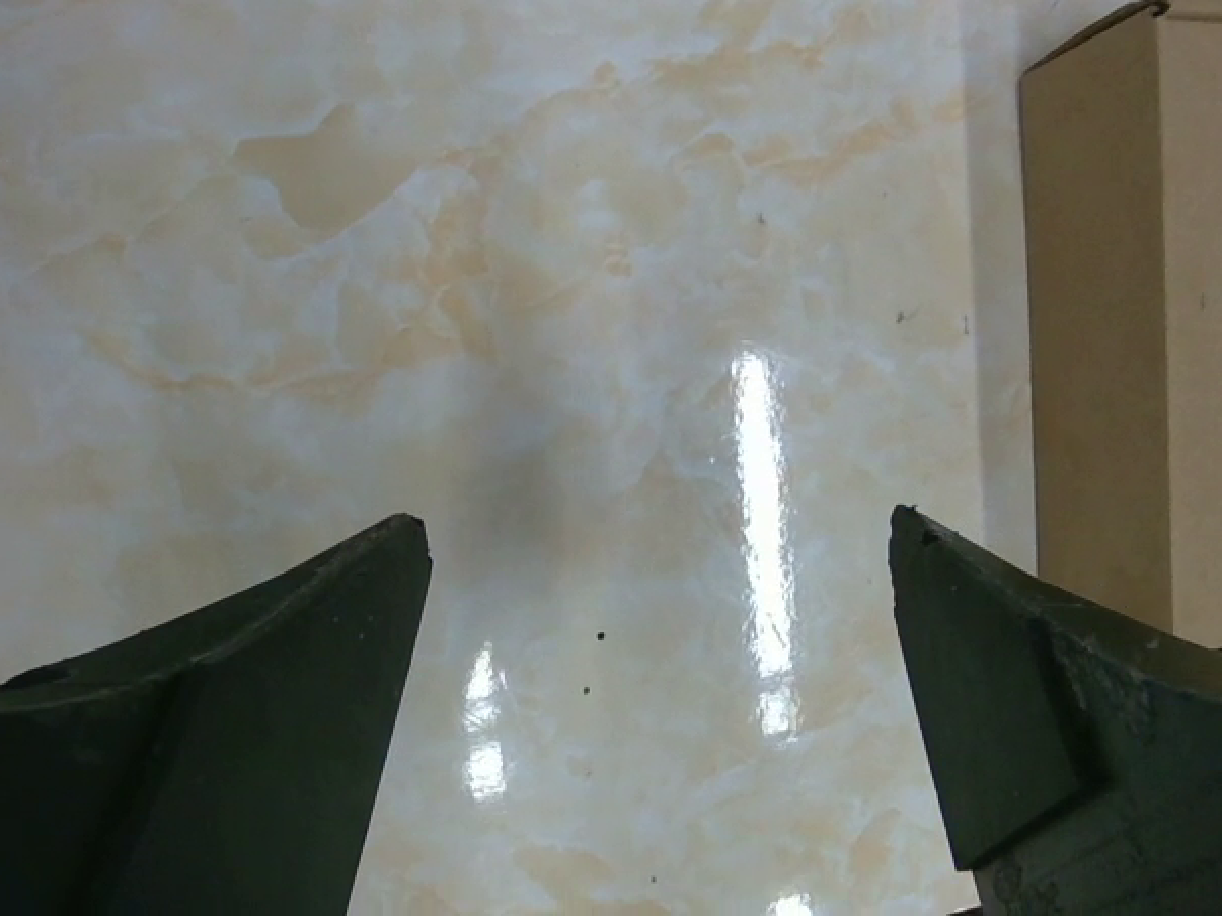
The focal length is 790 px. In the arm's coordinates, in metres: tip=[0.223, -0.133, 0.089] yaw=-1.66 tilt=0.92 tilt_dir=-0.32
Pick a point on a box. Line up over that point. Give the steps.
Box: at (1154, 116)
Spot straight below the gripper: (580, 503)
Gap right in the picture ~ 0.142 m
Gap up in the picture ~ 0.102 m
Picture right, in the arm's axes = (cos(yaw), sin(yaw)) = (cos(-1.66), sin(-1.66)) = (-0.089, -0.996)
Picture up, in the arm's axes = (-sin(yaw), cos(yaw)) = (0.996, -0.089)
Move = gap right * picture right + gap up * picture up = 0.142 * (-0.089, -0.996) + 0.102 * (0.996, -0.089) = (0.089, -0.151) m
Target = tip + move = (0.223, -0.133) + (0.089, -0.151) = (0.312, -0.284) m
Length of the move = sqrt(0.089**2 + (-0.151)**2) = 0.175 m
Already lined up (within 0.02 m)? 0.175 >= 0.02, so no
